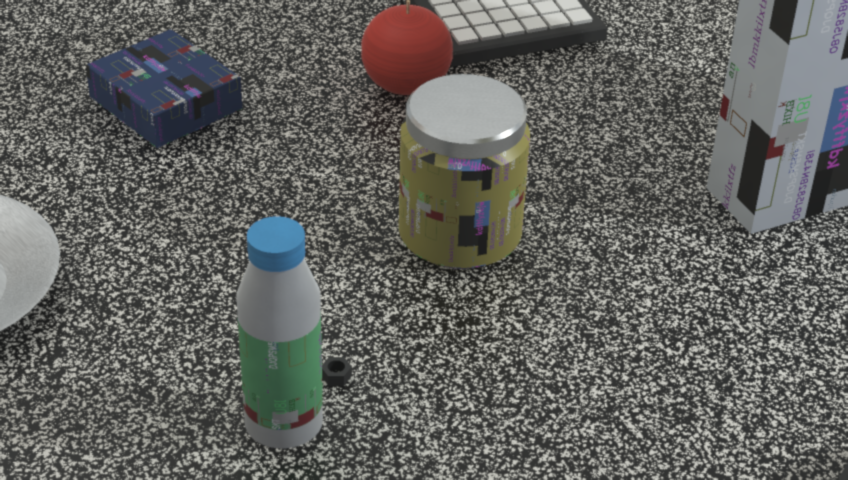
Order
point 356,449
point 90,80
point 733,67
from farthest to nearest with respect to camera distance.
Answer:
point 90,80
point 733,67
point 356,449

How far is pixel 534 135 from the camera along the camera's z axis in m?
1.13

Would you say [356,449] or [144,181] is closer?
[356,449]

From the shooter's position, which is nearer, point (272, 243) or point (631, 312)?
point (272, 243)

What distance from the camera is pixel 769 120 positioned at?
1.00 m

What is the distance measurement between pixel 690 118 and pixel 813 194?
0.437 ft

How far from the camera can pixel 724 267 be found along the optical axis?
1.02m

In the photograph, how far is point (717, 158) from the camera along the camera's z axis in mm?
1065

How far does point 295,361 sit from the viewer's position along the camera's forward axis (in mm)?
850

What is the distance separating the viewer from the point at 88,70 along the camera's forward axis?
113.6 centimetres

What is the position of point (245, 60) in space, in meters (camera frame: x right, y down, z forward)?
(-0.136, -0.136, 1.198)

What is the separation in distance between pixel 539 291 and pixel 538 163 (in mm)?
137

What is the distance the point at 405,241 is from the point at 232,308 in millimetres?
122

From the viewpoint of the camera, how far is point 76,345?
951mm

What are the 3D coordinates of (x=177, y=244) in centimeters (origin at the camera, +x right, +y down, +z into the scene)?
(-16.0, 0.3, 102.7)

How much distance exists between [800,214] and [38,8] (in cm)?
61.2

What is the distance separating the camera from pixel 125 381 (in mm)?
928
